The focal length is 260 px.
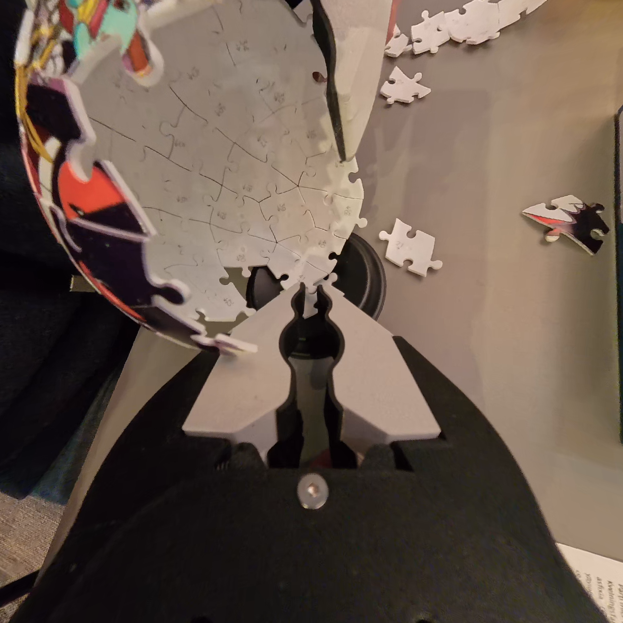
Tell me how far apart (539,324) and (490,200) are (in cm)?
7.9

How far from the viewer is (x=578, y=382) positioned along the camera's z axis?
122 mm

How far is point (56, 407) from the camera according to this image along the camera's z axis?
180mm

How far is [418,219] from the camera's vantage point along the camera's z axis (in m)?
0.17

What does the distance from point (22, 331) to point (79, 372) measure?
51mm

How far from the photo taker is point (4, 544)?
2.919 feet

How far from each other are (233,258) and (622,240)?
0.20 metres

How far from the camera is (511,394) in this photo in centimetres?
12.7

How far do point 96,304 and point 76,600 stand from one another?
0.635 ft

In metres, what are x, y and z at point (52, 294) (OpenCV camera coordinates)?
(-0.154, -0.010, 0.155)

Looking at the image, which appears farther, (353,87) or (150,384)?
(150,384)

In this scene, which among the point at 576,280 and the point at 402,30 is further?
the point at 402,30

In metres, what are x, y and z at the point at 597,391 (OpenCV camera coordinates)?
(0.131, 0.036, 0.119)

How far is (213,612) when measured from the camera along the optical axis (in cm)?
3.7

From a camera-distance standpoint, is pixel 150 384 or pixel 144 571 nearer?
pixel 144 571

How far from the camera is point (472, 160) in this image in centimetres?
17.1

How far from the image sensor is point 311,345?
144mm
